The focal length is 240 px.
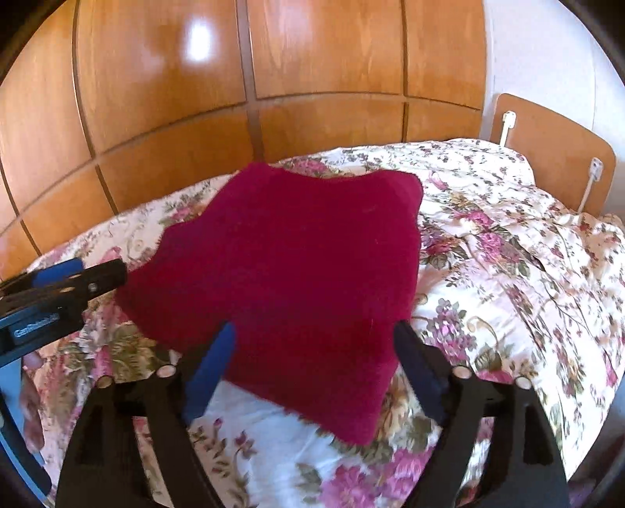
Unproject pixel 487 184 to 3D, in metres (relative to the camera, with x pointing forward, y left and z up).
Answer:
(0.357, -0.333, 0.147)

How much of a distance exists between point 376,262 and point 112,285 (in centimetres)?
16.0

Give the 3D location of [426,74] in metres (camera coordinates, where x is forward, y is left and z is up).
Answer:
(0.439, -0.297, 0.491)

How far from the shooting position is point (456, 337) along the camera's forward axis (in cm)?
15.0

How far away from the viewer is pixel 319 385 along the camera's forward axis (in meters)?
0.106

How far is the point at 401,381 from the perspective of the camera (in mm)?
131

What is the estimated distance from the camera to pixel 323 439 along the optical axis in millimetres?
110

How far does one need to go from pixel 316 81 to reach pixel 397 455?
59.4 centimetres

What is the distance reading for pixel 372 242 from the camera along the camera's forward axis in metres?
0.155

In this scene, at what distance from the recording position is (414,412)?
114mm

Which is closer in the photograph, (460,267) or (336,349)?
(336,349)

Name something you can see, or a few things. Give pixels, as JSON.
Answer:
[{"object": "dark red garment", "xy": [297, 281]}, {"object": "rounded wooden headboard", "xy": [555, 141]}, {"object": "white wall", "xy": [547, 59]}]

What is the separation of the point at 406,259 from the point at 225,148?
0.462m

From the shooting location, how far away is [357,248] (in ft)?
0.503

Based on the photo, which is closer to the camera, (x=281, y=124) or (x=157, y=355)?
(x=157, y=355)

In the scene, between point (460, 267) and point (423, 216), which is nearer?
point (460, 267)

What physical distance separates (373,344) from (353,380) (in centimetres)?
2.1

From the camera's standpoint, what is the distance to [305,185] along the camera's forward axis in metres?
0.210
